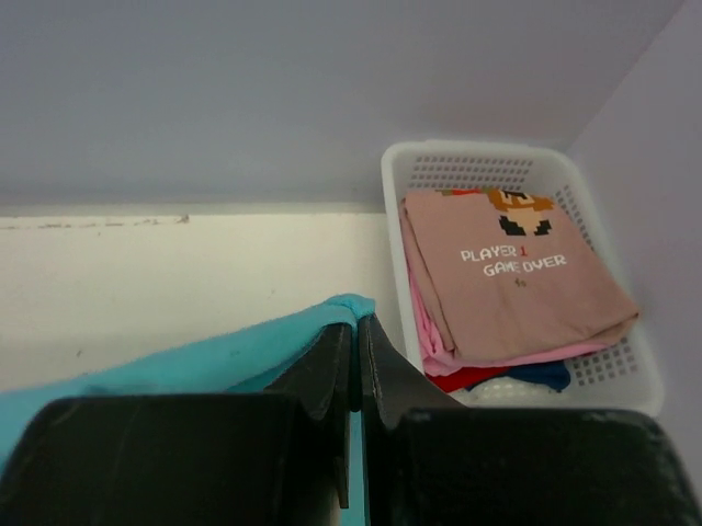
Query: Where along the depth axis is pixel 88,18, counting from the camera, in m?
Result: Pixel 88,18 sits about 0.36 m away.
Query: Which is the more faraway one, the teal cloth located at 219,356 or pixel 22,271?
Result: Pixel 22,271 is farther.
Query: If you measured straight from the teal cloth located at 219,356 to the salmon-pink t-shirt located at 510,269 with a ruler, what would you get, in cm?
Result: Roughly 43 cm.
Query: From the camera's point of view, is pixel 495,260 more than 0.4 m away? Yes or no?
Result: yes
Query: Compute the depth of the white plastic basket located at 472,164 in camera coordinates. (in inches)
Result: Estimated at 22 in.
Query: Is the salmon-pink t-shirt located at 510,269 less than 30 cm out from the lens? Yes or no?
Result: no
